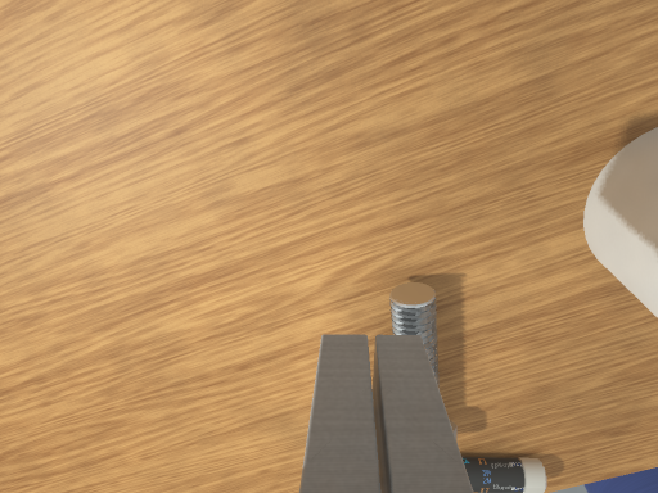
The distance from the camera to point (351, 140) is 19.6 cm.
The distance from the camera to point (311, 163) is 20.0 cm.
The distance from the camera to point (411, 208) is 20.8 cm.
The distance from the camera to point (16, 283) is 22.8 cm.
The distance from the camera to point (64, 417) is 26.4 cm.
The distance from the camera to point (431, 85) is 18.6 cm.
